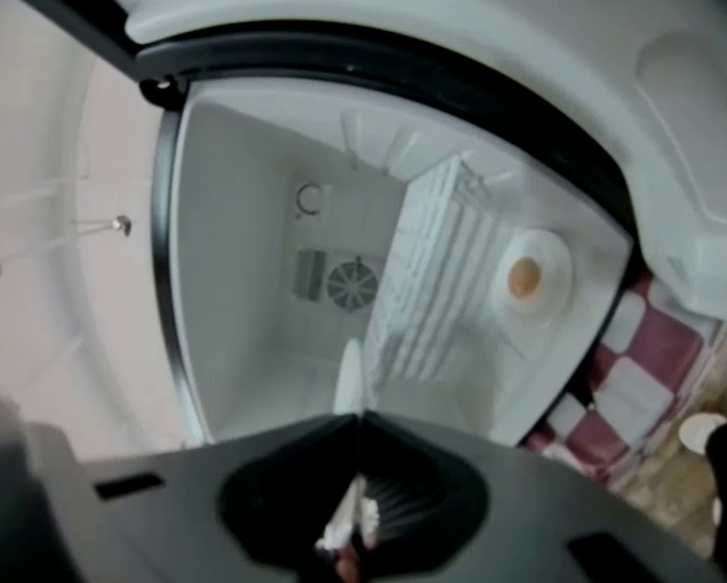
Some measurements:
1. Is the ribbed shelf more distant from the camera than 30 cm?
Yep.
2. Could you tell me how far apart the surface at x=343, y=327 and the surface at x=331, y=197 really are, in centimeters? Just the number.
21.8
